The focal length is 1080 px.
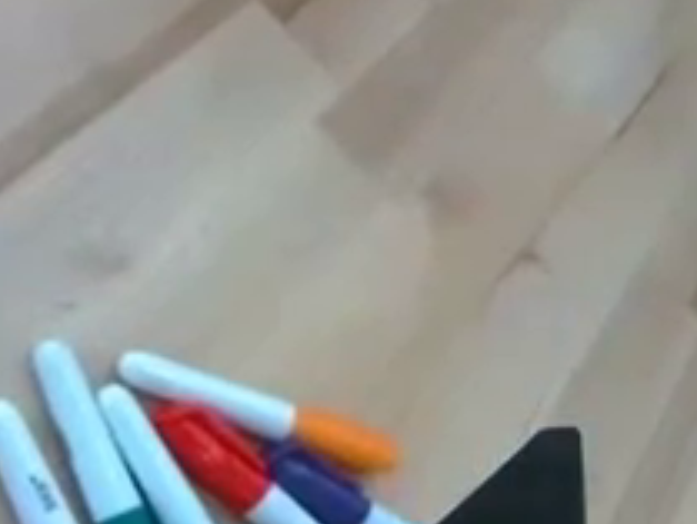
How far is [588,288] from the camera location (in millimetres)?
426

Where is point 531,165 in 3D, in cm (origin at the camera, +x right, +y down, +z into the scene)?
(7.5, -3.9, 43.5)

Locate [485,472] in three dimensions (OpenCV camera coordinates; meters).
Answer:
(0.048, 0.073, 0.375)

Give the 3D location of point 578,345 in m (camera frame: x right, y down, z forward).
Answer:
(0.090, 0.033, 0.414)

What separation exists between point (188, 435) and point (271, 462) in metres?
0.03

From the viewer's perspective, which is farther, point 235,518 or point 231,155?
point 231,155

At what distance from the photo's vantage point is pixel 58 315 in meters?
0.33

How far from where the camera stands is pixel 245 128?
1.237 ft

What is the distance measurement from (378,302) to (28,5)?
0.455 ft

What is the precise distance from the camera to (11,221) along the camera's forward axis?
13.01 inches

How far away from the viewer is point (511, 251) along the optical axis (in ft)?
1.36

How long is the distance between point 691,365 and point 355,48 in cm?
18.9

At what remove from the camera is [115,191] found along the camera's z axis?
0.35m

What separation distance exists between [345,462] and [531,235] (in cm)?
13.0

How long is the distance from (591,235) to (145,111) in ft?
0.59

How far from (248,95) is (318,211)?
45mm

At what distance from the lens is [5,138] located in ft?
1.11

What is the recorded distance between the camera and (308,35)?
15.84 inches

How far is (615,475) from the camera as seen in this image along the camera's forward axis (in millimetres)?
401
